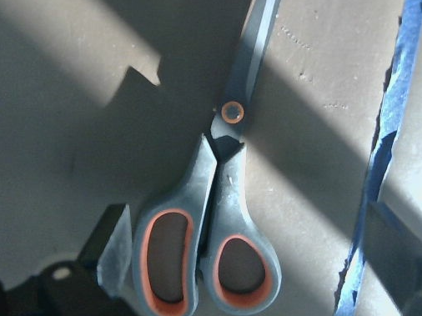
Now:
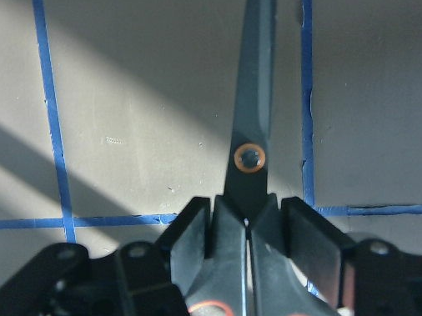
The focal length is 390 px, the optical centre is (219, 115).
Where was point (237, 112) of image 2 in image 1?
moved
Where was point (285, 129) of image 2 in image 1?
out of view
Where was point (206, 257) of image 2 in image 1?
moved
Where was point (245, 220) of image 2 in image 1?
moved
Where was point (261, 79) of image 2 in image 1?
moved
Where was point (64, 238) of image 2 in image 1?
out of view
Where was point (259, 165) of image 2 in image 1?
moved
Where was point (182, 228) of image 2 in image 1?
on the gripper
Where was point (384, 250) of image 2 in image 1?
on the gripper
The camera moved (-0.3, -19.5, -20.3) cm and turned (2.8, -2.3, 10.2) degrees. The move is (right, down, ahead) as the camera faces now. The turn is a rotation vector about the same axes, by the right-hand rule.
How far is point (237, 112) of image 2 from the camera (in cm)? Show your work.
Match in image 1: it moved, so can't triangulate
Depth by eye ≈ 14.1 cm
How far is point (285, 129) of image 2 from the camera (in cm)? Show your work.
Match in image 1: out of view, so can't triangulate
Depth by eye ≈ 35.7 cm
